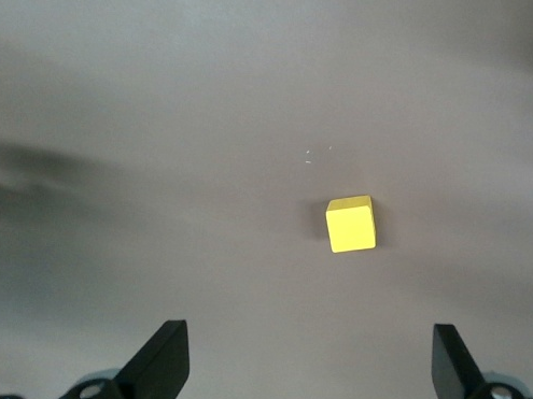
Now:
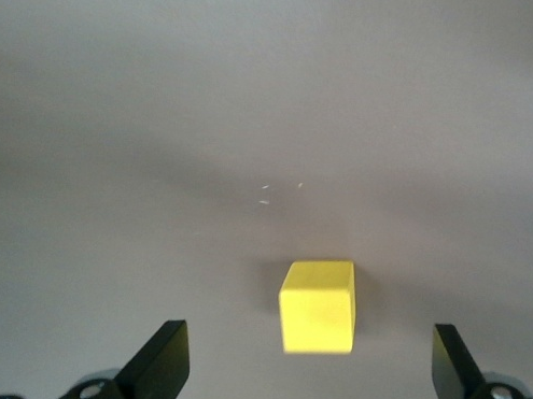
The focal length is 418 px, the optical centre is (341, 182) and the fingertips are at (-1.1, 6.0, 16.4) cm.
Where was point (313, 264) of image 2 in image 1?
[345, 198]
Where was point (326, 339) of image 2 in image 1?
[358, 241]
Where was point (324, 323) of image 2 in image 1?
[356, 229]
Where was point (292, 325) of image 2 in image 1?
[335, 233]
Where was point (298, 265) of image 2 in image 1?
[335, 200]
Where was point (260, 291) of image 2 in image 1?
[310, 223]
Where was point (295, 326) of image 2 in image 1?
[337, 233]
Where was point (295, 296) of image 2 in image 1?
[336, 213]
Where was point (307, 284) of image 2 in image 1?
[342, 207]
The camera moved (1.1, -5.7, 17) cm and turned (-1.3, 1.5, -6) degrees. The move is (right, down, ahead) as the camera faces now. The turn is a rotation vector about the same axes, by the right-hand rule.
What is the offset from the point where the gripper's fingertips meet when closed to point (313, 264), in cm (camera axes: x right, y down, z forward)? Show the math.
Match in image 1: (345, 198)
Lens distortion: small
Without the rotation = (345, 198) rotated by (1.3, -1.5, 6) degrees = (333, 188)
Parallax in y = 188 - 264 = -76 px
Pixels from centre = 188 - 182 = 6 px
Depth = (focal length × move down - pixels from centre × move ahead) / parallax = (418 × (-5.7) - 6 × 17) / (-76) = (-2382.6 - 102) / (-76) = -2484.6 / (-76) = 32.7 cm
Right of the camera = (x - centre x) × depth / focal length = (313 - 341) × 32.7 / 418 = -2.2 cm
Down from the camera = (y - centre y) × depth / focal length = (264 - 182) × 32.7 / 418 = 6.4 cm
From the fingertips = (right, down, depth) - fingertips = (-2.2, 6.4, 32.7) - (-1.1, 6.0, 16.4) = (-1.1, 0.4, 16.3) cm
Would the fingertips close on that exact spot? no
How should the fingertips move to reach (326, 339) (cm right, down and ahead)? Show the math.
Match in image 1: (358, 241)
Lens distortion: small
Without the rotation = (358, 241) rotated by (1.3, -1.5, 6) degrees = (341, 232)
Parallax in y = 232 - 339 = -107 px
Pixels from centre = 232 - 182 = 50 px
Depth = (focal length × move down - pixels from centre × move ahead) / parallax = (418 × (-5.7) - 50 × 17) / (-107) = (-2382.6 - 850) / (-107) = -3232.6 / (-107) = 30.2 cm
Right of the camera = (x - centre x) × depth / focal length = (326 - 341) × 30.2 / 418 = -1.1 cm
Down from the camera = (y - centre y) × depth / focal length = (339 - 182) × 30.2 / 418 = 11.3 cm
From the fingertips = (right, down, depth) - fingertips = (-1.1, 11.3, 30.2) - (-1.1, 6.0, 16.4) = (0.0, 5.3, 13.8) cm
Would the fingertips close on that exact spot? no
